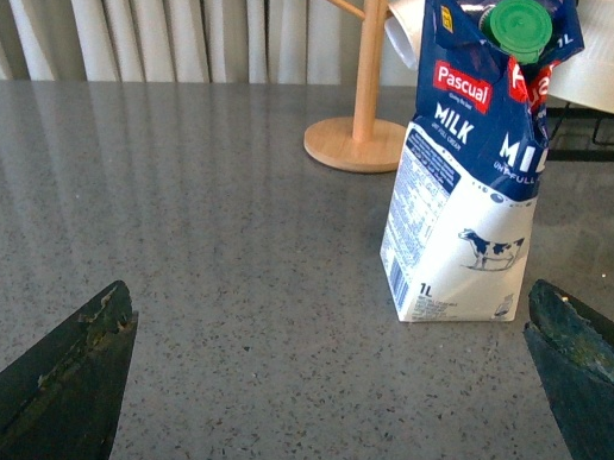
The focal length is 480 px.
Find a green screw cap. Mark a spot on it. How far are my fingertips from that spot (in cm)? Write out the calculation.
Where the fingertips would meet: at (321, 287), depth ≈ 10.2 cm
Green screw cap: at (519, 25), depth ≈ 22.3 cm
Ahead = object depth - fingertip depth = 22.3 - 10.2 = 12.1 cm
Right of the fingertips ≈ 10.4 cm
Down from the fingertips ≈ -9.8 cm
Straight-line distance = √(ahead² + right² + down²) = √(12.1² + 10.4² + (-9.8)²) = 18.7 cm
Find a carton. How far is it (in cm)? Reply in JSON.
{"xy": [455, 246], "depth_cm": 25.8}
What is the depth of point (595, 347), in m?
0.079
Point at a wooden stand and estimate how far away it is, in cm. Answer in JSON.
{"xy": [359, 144], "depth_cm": 50.7}
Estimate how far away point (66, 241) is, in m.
0.369
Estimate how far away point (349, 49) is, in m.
0.702
